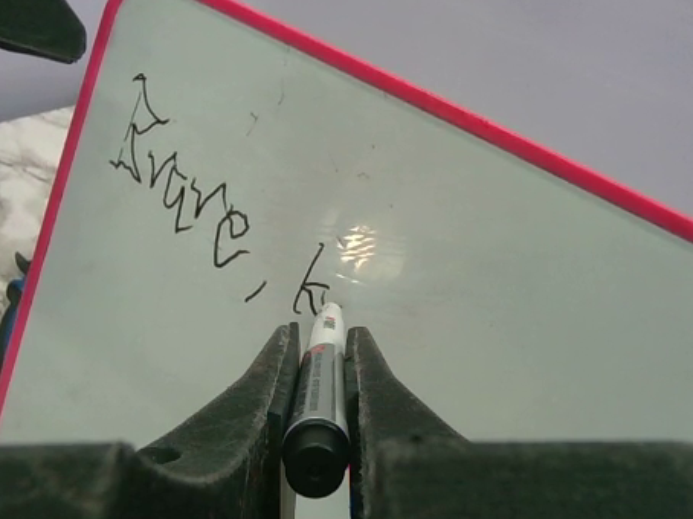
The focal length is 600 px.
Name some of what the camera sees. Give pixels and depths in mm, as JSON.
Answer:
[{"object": "whiteboard", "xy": [547, 351], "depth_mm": 190}]

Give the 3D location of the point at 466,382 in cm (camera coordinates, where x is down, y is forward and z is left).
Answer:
(4.2, 20.2, -4.1)

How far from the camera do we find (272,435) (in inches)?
3.39

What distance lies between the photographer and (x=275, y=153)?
0.22 m

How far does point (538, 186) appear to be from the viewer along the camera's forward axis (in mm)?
186

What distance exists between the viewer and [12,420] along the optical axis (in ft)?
0.98

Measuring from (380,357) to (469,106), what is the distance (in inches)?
19.85

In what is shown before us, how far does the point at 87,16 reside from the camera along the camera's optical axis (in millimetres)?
713

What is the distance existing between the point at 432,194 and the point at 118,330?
153mm

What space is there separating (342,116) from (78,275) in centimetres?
14.4

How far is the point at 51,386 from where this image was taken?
28.4 centimetres

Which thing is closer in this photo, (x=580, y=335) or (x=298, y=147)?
(x=580, y=335)

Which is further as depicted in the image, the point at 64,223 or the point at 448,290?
the point at 64,223

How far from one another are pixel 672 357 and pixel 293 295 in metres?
0.13

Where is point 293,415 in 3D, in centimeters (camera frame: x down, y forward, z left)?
(2.6, 10.0, 0.9)

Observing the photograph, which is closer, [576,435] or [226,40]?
[576,435]

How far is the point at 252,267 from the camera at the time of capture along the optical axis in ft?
0.76

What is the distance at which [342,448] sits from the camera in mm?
92
